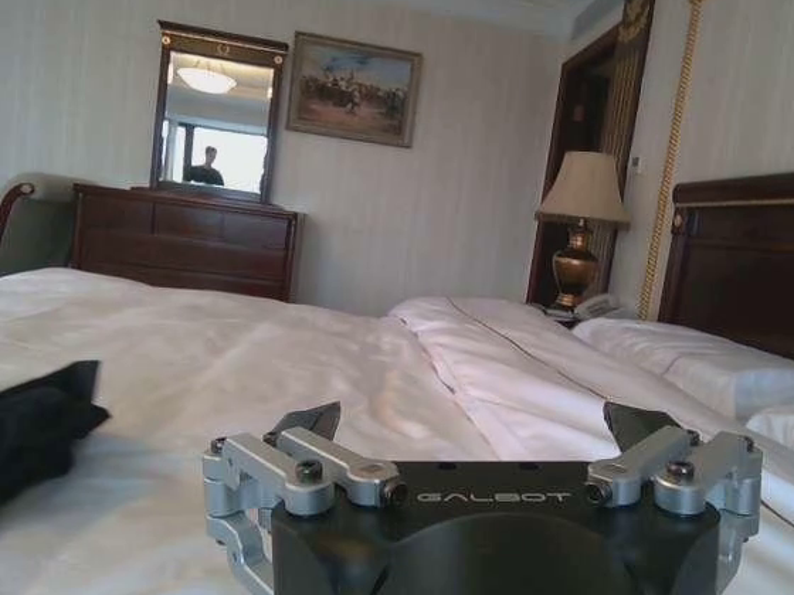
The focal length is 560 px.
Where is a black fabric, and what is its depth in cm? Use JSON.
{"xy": [48, 412], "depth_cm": 51.3}
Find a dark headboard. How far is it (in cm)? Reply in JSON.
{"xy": [780, 268], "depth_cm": 158.8}
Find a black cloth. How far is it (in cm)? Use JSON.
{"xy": [200, 174], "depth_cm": 343.4}
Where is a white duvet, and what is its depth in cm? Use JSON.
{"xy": [443, 380], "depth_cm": 105.5}
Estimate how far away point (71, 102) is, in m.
3.286
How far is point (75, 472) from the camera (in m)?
0.559
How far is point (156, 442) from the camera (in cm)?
63.8
